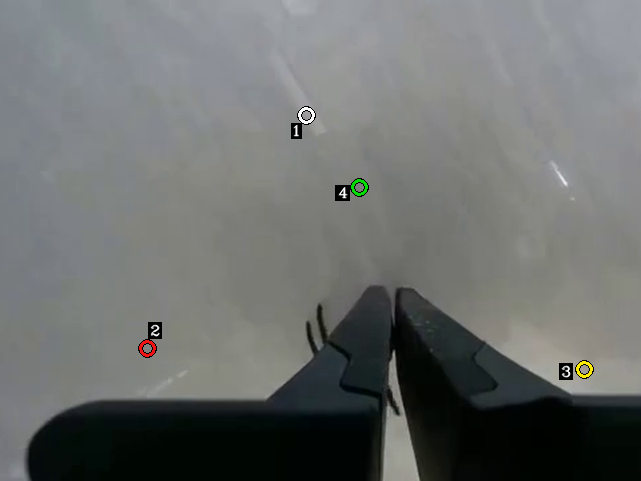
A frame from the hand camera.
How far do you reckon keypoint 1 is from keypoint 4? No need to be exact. 0.02 metres
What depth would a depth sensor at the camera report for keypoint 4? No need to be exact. 0.11 metres
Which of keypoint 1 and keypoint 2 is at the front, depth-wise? Keypoint 1
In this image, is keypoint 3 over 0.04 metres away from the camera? Yes
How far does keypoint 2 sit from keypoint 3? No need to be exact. 0.12 metres
